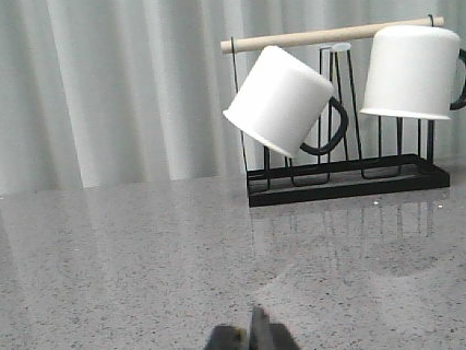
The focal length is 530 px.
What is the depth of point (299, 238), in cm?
49.4
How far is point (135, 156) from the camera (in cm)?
79.2
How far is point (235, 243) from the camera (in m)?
0.50
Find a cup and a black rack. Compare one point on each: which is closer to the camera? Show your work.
Cup: at (282, 98), depth ~ 53.9 cm
Black rack: at (337, 186), depth ~ 60.1 cm
Comparison: 53.9 < 60.1
Closer to the camera: cup
